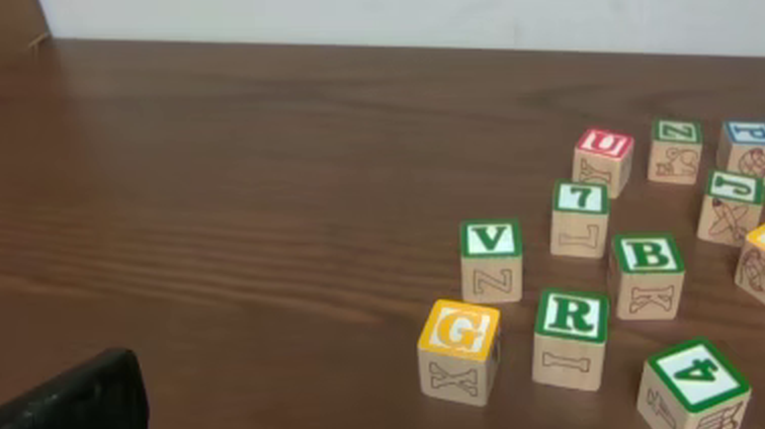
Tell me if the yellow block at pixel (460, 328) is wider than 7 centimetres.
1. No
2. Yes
1
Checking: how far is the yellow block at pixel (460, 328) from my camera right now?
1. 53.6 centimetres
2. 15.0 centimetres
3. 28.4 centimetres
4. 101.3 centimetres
3
